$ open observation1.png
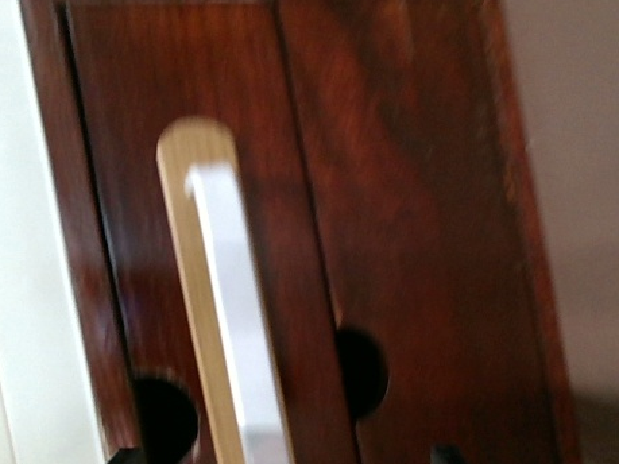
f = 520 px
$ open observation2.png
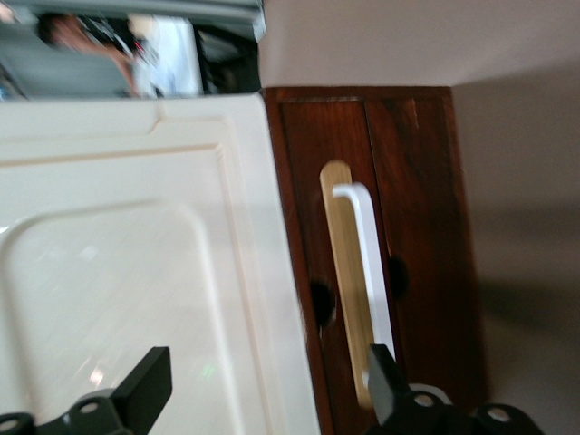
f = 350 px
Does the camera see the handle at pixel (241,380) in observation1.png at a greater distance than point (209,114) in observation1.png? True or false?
false

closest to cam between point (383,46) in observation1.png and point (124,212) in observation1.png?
point (124,212) in observation1.png

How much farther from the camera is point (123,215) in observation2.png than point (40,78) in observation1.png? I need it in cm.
3.2 cm

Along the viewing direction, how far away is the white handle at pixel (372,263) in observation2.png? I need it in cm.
25.5 cm

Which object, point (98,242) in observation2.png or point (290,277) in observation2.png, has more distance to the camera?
point (290,277) in observation2.png

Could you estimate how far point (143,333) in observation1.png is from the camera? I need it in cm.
18.8 cm

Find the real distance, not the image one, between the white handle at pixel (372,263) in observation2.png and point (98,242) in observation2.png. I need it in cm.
18.1 cm

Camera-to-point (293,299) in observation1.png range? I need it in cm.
20.2 cm

